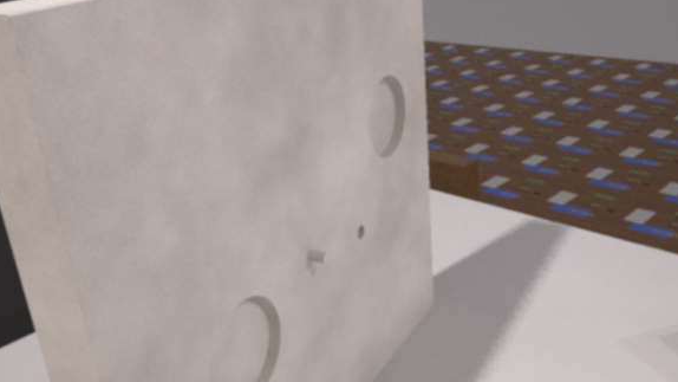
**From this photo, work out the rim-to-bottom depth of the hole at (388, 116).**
About 0.5 centimetres

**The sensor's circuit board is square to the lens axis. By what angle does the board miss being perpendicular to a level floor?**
About 22°

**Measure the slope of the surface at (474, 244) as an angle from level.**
About 0°

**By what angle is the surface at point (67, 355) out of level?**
About 90°

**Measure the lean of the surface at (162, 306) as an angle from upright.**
About 0°

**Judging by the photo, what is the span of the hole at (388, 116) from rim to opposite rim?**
About 3.6 centimetres

